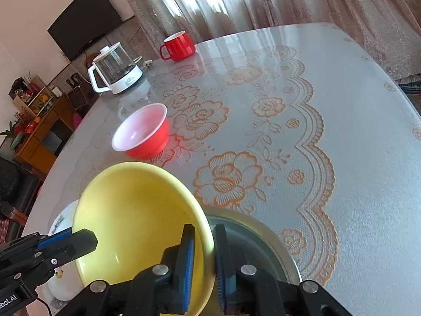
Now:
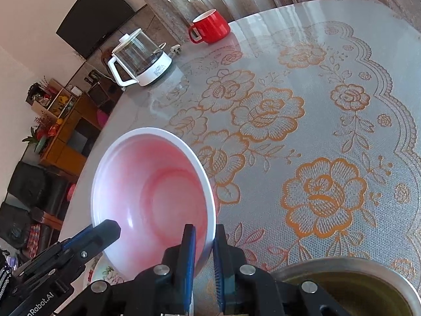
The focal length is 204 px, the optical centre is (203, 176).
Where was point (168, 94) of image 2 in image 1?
[133, 102]
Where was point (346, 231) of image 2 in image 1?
[239, 203]
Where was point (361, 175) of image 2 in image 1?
[259, 164]
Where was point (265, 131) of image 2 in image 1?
[194, 133]
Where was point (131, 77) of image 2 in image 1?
[105, 85]
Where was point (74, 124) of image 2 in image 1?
[50, 124]
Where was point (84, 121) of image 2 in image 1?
[60, 123]
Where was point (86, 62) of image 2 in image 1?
[70, 64]
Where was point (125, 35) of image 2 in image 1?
[106, 47]
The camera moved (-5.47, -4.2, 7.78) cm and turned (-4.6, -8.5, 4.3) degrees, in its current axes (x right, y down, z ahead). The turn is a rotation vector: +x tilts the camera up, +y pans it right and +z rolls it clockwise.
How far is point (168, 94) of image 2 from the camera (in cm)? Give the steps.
Match in image 1: (133, 102)
Lens distortion: too large to triangulate
Estimated depth ≈ 47.0 cm
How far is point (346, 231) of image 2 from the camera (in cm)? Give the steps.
Match in image 1: (239, 203)
Lens distortion: too large to triangulate
Estimated depth ≈ 14.9 cm
